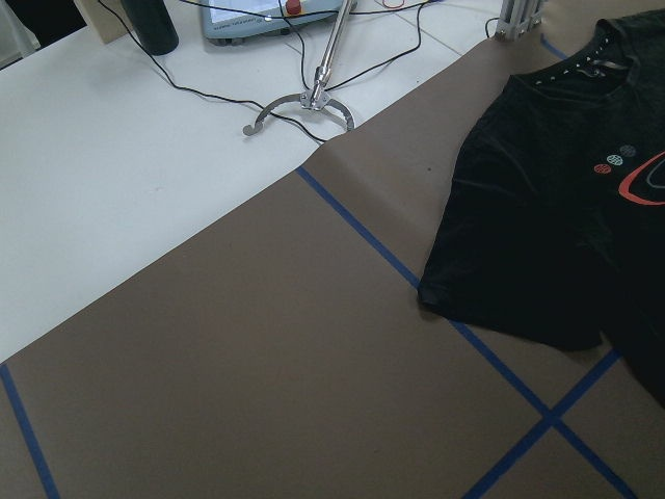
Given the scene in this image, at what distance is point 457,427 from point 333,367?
13.0 centimetres

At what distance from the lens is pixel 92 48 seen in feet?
3.141

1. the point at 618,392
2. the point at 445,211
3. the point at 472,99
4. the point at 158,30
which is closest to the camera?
the point at 618,392

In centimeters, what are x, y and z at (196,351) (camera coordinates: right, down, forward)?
(-14.3, 10.4, 50.6)

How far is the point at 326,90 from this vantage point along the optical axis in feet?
2.748

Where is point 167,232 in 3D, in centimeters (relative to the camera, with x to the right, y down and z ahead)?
(-24.3, -3.0, 71.2)

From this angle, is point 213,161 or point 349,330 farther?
point 213,161

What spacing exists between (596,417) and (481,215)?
0.235 meters

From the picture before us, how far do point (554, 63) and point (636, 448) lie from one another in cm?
50.4

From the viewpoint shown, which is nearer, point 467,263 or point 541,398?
point 541,398

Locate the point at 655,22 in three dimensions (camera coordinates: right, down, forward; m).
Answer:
(0.459, -0.328, 0.683)

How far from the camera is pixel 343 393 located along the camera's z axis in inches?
18.52

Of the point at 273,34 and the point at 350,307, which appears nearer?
the point at 350,307

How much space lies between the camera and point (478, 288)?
0.510 m

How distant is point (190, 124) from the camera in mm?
825

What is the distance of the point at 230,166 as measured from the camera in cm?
76.7

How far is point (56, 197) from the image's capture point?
76.8 cm

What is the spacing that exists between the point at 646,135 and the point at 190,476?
0.640 meters

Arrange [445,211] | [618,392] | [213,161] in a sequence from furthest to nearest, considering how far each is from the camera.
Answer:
[213,161] → [445,211] → [618,392]

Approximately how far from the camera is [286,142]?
2.566 ft

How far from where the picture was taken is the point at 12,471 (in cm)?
46.2

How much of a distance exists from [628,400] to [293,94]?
0.639 metres

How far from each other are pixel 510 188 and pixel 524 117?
120 mm
